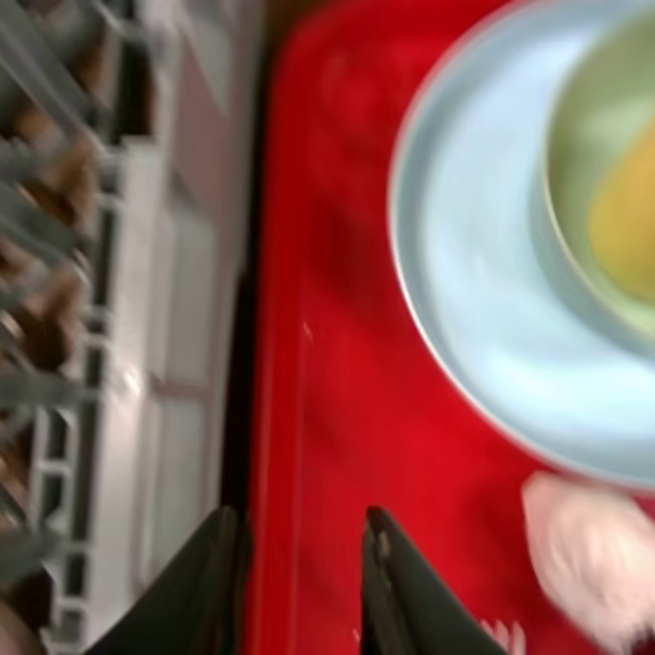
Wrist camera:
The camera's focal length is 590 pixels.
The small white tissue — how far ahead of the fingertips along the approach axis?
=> 6.3 cm.
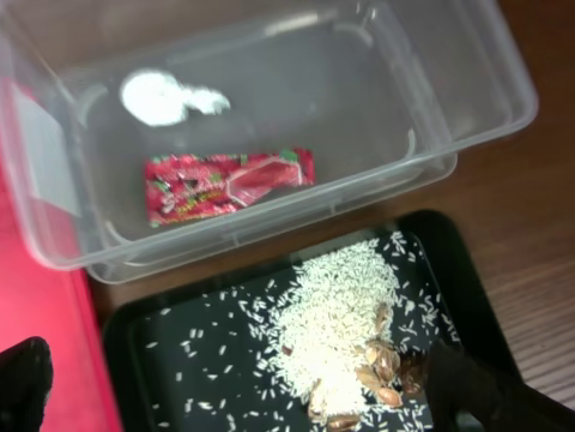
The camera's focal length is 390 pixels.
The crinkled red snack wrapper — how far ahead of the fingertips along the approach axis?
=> 22.7 cm.
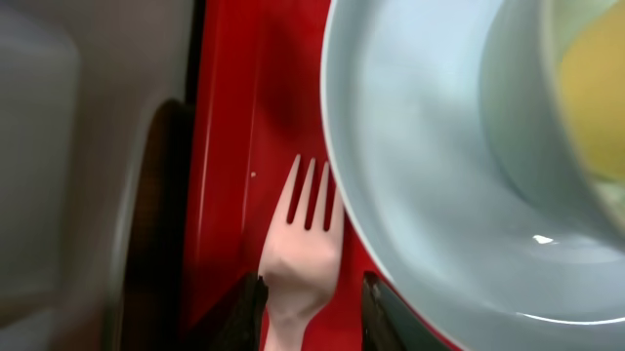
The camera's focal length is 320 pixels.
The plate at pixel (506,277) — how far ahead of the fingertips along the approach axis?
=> 1.3 cm.
